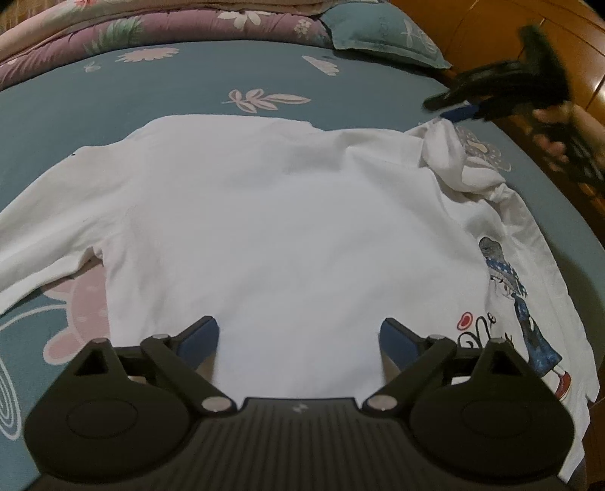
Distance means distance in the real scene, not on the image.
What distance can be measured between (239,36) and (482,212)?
0.70 m

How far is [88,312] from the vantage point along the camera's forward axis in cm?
12.3

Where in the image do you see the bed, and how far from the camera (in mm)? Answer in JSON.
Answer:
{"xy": [197, 83], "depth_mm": 329}

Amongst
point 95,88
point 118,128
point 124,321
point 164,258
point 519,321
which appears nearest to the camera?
point 124,321

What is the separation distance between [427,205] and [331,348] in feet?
0.52

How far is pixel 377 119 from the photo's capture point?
0.35m

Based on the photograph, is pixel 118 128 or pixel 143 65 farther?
pixel 143 65

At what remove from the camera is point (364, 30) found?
1.806 ft

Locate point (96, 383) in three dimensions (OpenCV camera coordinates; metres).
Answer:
(-0.053, 0.034, 0.054)

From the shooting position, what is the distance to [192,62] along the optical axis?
39.3 centimetres

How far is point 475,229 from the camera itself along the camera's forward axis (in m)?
0.23

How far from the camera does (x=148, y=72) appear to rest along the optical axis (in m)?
0.35

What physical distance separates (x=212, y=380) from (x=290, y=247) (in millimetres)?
95

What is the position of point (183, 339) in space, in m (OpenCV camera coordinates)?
(-0.046, 0.034, 0.101)

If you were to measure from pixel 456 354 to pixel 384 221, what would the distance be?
0.15 metres

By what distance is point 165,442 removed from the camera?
0.04m

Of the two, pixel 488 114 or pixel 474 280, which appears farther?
pixel 488 114

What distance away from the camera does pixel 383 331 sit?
0.13 m
